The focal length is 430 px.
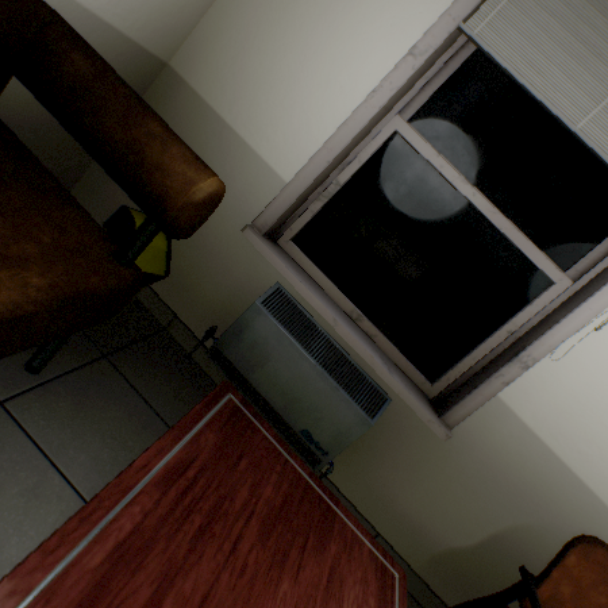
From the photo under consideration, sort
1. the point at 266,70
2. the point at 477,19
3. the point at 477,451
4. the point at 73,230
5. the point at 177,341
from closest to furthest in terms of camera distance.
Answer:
the point at 73,230, the point at 477,19, the point at 266,70, the point at 477,451, the point at 177,341

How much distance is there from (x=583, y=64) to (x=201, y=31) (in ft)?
5.49

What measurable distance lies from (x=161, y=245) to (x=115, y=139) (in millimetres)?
628

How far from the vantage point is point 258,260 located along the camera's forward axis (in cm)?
214

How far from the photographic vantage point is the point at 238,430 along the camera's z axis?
124 centimetres

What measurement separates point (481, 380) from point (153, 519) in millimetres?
1610

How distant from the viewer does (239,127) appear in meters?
2.04

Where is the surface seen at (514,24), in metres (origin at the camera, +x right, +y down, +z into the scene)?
(0.85, -1.13, 1.69)

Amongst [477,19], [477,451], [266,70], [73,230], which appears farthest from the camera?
[477,451]

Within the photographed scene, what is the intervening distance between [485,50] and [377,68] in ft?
1.45

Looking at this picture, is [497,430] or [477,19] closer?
[477,19]

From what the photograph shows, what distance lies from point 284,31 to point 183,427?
5.86 ft

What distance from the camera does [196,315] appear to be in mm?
2272

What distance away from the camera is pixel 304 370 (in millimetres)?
2063

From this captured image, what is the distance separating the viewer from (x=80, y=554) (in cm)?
71

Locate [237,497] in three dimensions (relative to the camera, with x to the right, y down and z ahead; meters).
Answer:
(-0.16, 0.45, 1.06)

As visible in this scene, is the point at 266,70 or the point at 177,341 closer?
the point at 266,70

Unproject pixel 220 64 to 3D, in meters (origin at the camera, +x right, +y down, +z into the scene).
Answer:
(-0.40, -1.16, 2.00)

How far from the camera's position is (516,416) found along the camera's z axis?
2.02 metres

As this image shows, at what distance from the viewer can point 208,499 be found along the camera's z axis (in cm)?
99

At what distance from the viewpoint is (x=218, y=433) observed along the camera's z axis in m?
1.17

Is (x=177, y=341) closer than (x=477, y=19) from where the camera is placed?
No

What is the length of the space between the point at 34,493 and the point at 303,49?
6.52 feet
